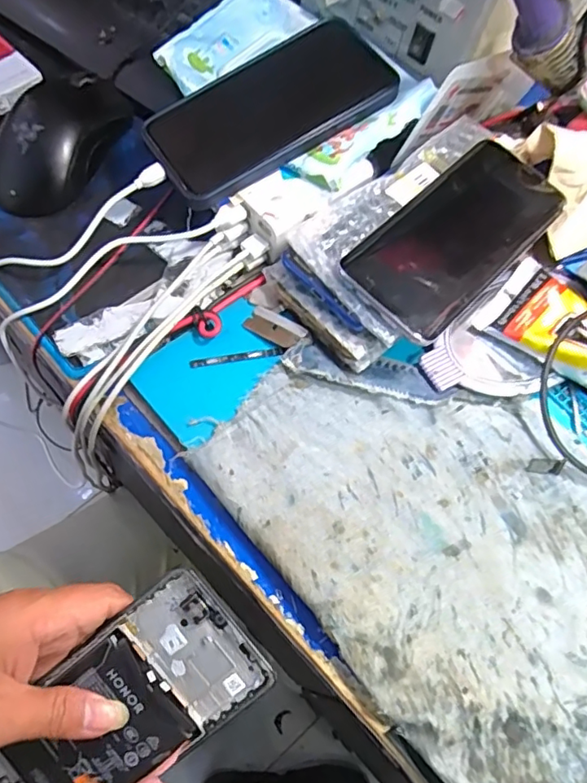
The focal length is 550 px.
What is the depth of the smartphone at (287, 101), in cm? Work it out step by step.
Edges: (166, 174), (376, 51)
Real span across the view ≈ 16.2 cm
Span in pixels = √((376 − 166)² + (174 − 51)²) = 243 px
Depth = focal length × real span ÷ span in pixels = 550 × 16.2 ÷ 243 = 36.7 cm
